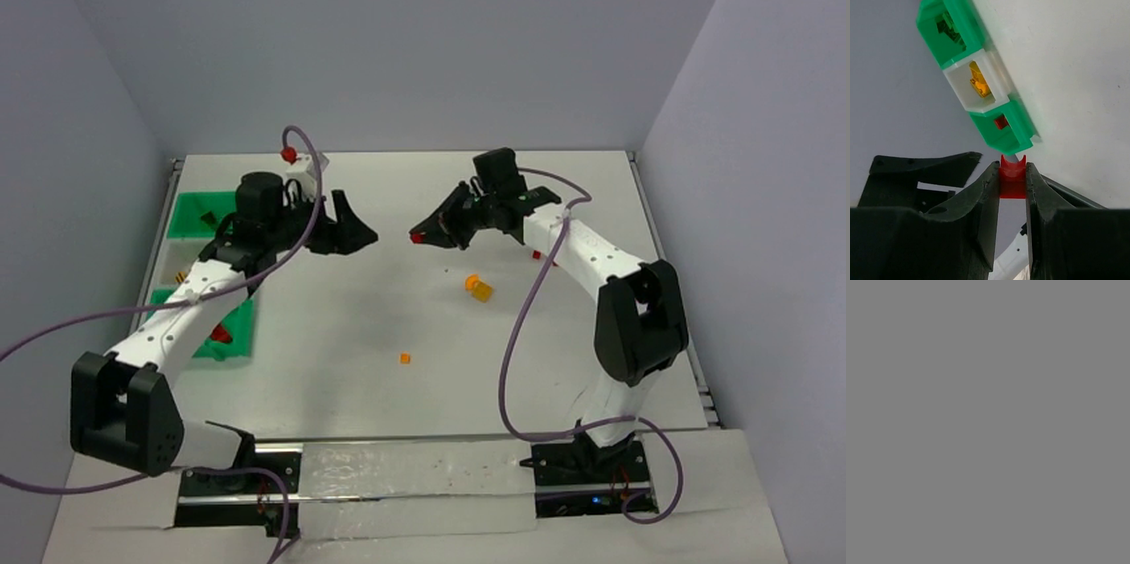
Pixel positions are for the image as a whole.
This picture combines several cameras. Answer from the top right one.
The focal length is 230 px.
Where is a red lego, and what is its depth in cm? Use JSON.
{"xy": [1012, 185], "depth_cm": 10.4}
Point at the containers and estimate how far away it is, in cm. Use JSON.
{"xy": [1025, 132], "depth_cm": 53.2}
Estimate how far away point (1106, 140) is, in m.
0.356
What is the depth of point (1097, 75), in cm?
29.2
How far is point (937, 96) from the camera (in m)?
0.689
